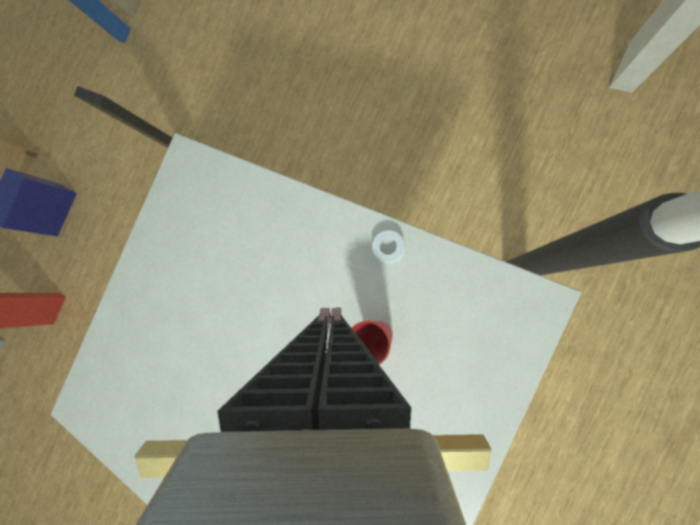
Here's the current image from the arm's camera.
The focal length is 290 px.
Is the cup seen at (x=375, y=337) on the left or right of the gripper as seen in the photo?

right

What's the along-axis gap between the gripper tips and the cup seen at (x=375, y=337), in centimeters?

31.5 cm

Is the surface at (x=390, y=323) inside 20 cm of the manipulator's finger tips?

no

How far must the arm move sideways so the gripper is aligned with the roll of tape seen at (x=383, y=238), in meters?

right: 0.080 m

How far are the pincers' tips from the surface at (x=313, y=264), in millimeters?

418 mm

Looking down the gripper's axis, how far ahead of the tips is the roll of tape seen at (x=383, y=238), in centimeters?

36.7 cm

